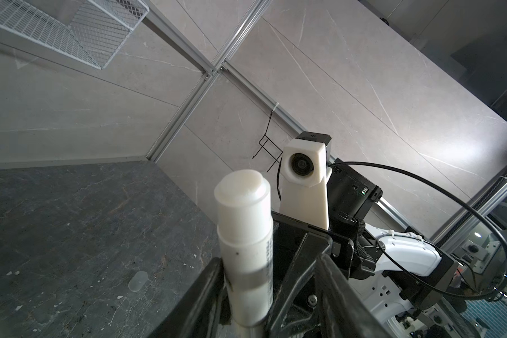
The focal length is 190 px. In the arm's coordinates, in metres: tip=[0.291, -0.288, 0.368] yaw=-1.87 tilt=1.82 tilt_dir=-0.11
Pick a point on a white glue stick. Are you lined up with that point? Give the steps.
White glue stick: pixel (245, 295)
Going straight down, the gripper lands at: (268, 269)
Offset right in the image ≈ -0.004 m
Offset up in the image ≈ -0.007 m
Image right, in the arm's axes = (cos(yaw), sin(yaw)) = (cos(-1.87), sin(-1.87)) = (-0.295, -0.956)
Image up, in the arm's axes = (-sin(yaw), cos(yaw)) = (0.956, -0.295)
Move = offset right · image right + offset up · image up = -0.004 · (-0.295, -0.956) + (-0.007) · (0.956, -0.295) = (-0.006, 0.006) m
New position = tip + move = (0.291, -0.288) + (-0.006, 0.006) = (0.285, -0.282) m
Distance to move = √((-0.006)² + 0.006²) = 0.008 m
Lined up (within 0.02 m)? 0.008 < 0.02, so yes
